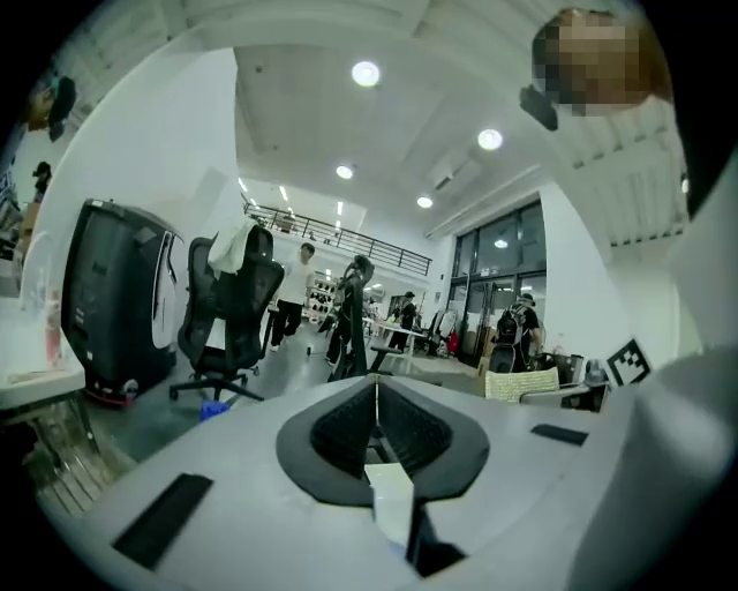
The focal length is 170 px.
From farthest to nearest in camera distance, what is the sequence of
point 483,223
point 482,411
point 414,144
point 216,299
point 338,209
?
1. point 338,209
2. point 483,223
3. point 414,144
4. point 216,299
5. point 482,411

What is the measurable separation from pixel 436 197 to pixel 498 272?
10.247ft

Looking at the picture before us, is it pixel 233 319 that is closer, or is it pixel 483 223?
pixel 233 319

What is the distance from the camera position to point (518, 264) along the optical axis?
3.725 meters

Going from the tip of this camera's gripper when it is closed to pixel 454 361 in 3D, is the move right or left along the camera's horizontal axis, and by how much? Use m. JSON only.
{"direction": "right", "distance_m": 2.206}

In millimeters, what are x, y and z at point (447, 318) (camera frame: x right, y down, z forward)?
(2254, 714, 4922)

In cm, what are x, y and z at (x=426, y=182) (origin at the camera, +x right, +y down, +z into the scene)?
(165.8, -343.6, 471.8)

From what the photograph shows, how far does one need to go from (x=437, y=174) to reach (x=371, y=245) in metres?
3.217

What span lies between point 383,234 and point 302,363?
548.9 cm

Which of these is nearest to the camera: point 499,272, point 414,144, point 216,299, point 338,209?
point 216,299

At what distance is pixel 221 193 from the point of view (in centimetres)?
143.5

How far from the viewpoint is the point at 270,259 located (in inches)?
33.73

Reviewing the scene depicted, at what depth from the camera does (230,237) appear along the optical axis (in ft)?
2.039

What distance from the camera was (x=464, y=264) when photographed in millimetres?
5653

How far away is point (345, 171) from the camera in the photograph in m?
4.812

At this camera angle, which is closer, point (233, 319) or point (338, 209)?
point (233, 319)

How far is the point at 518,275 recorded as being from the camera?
12.100 ft

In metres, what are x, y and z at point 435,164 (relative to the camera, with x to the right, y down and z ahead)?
(1.737, -3.584, 4.002)

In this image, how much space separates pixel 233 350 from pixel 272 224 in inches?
236.37

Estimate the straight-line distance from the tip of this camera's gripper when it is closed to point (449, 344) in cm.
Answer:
516.5

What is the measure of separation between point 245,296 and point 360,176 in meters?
5.660

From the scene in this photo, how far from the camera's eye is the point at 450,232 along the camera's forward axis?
240.41 inches

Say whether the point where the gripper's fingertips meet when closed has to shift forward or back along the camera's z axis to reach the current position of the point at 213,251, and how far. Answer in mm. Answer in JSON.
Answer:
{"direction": "forward", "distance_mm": 469}

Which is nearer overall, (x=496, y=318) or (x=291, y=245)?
(x=496, y=318)

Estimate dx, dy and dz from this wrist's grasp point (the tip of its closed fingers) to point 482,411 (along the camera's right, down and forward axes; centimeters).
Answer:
(4.0, -0.2, -5.0)

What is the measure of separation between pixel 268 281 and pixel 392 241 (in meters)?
6.077

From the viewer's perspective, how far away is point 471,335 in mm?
4506
